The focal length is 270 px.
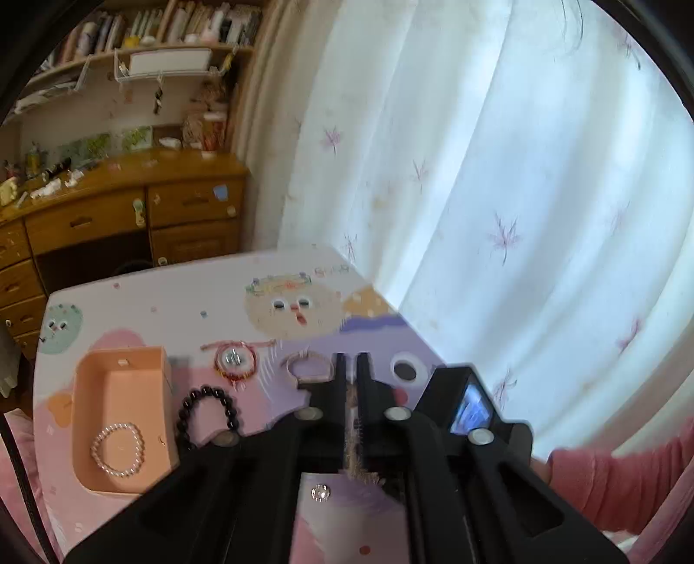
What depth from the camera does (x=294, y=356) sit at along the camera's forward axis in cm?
37.5

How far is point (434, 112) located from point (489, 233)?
0.750 feet

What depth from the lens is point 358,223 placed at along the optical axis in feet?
1.808

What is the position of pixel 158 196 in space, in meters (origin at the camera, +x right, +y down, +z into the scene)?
(-0.575, -0.302, 0.633)

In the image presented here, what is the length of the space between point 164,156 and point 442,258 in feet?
3.359

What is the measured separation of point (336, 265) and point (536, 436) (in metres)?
0.532

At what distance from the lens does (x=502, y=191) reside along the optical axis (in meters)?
0.290

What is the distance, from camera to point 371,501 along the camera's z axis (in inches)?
9.38

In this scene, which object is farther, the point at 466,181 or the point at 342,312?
the point at 342,312

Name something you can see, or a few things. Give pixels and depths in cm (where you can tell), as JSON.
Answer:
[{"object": "pink box", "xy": [122, 417]}, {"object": "curtain", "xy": [499, 174], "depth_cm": 28.4}, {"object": "pearl bracelet", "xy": [116, 449]}]

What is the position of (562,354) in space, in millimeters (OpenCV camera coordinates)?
(309, 85, 280)

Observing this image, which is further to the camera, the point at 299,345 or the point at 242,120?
the point at 242,120

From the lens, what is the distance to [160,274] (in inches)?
16.19

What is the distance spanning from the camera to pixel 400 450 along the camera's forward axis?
2.63 inches

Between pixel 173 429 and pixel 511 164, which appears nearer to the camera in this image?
pixel 173 429

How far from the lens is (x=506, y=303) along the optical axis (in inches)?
13.25

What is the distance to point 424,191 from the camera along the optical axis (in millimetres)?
441

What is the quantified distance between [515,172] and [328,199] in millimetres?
431
